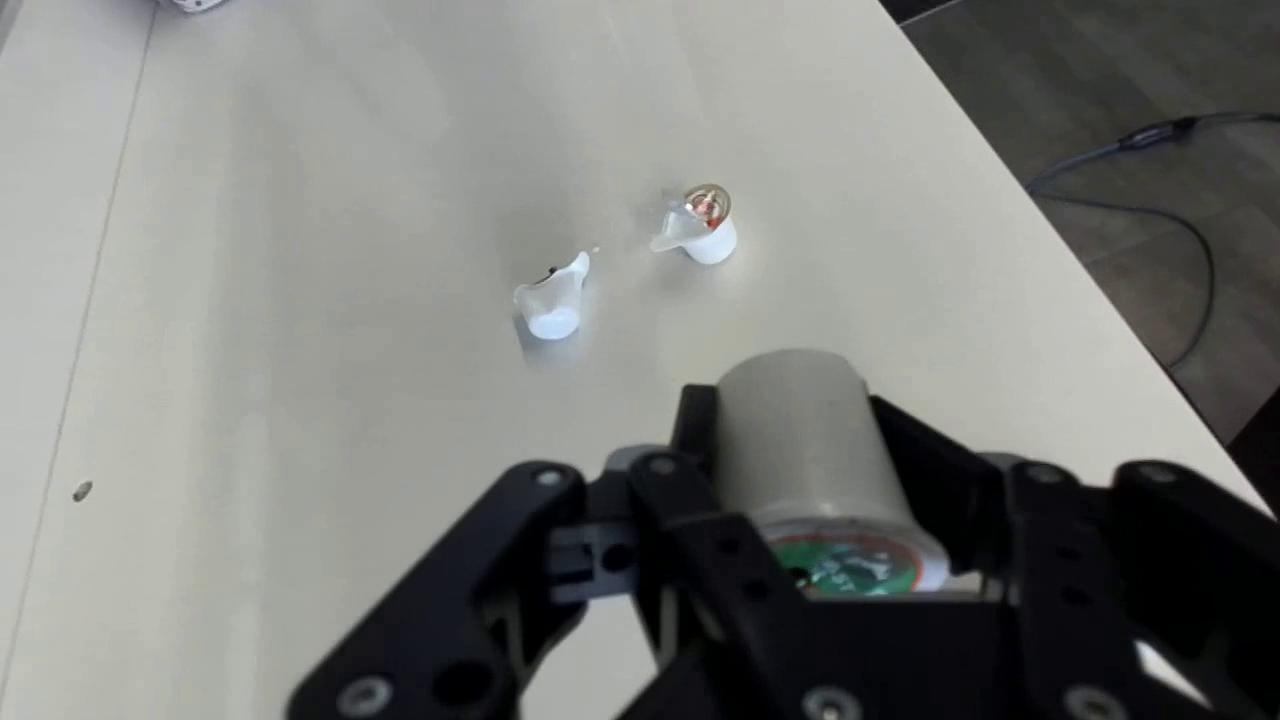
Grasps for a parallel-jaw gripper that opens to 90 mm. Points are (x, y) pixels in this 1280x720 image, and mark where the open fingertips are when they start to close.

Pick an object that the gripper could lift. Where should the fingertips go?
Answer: [[646, 224], [766, 257]]

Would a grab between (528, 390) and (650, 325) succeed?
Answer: No

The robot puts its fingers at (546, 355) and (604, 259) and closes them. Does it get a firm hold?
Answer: Yes

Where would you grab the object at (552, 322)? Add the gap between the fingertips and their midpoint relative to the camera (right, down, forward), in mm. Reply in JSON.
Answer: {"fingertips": [[517, 339], [616, 266]], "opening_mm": 67, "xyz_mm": [-43, -33, 400]}

